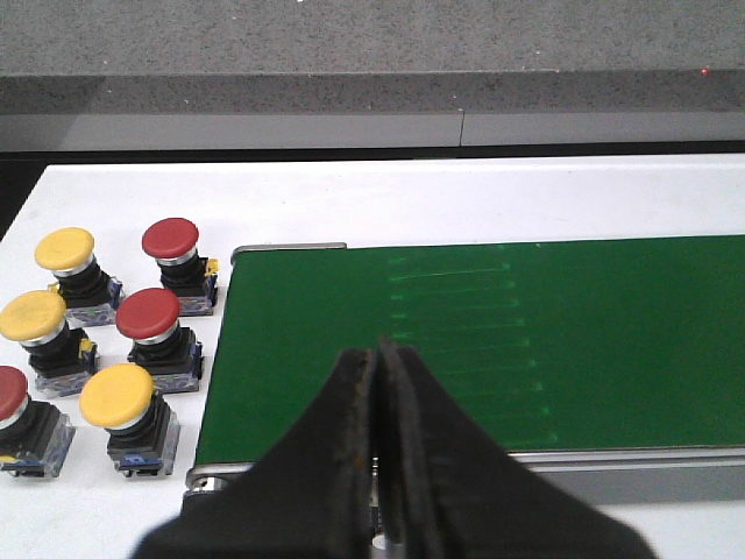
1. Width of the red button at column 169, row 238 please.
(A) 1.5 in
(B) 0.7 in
(A)
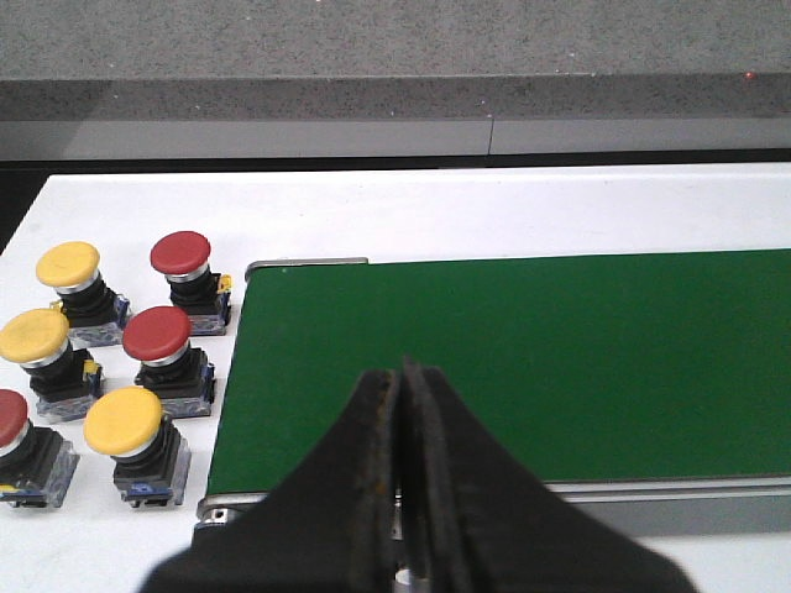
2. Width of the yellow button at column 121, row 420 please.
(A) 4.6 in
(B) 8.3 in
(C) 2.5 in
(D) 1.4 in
(D)
